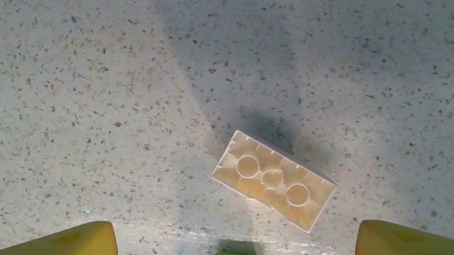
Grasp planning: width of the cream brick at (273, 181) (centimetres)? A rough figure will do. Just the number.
3

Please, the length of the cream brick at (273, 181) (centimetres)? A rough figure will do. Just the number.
6

